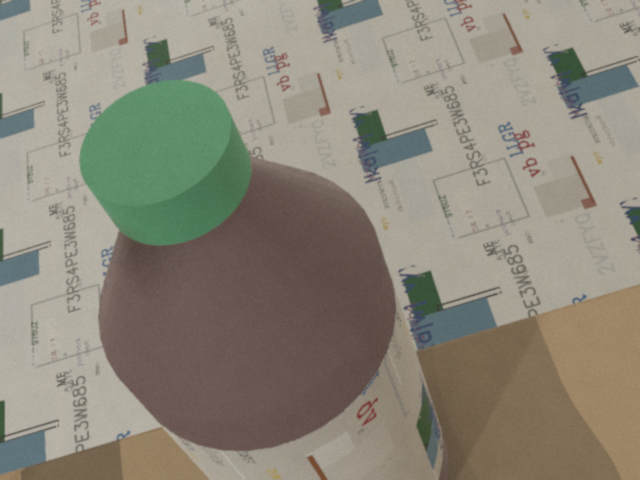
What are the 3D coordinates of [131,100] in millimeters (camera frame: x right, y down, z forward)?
(-37, -27, 189)

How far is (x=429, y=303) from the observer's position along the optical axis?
1265 millimetres

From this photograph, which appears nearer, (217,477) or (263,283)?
(263,283)

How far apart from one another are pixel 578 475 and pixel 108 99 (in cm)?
142.3

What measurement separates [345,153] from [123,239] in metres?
1.247

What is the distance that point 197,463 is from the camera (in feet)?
0.802

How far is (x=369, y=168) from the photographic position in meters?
1.412

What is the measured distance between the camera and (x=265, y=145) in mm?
1483

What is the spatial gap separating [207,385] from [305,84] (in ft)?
4.467

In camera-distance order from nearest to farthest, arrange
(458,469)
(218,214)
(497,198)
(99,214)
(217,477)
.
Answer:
(218,214) < (217,477) < (458,469) < (497,198) < (99,214)

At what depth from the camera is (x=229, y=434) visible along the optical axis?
0.211 metres

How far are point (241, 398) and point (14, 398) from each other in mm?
1214

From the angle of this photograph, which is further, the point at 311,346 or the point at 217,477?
the point at 217,477

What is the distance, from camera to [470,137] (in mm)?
1400

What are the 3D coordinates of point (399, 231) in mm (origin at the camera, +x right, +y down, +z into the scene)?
(109, -12, 1338)

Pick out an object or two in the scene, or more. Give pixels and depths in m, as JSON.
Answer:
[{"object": "bottle", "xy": [251, 302], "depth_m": 0.195}]

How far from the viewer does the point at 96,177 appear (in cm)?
18.0

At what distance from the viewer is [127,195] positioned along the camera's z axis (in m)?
0.176
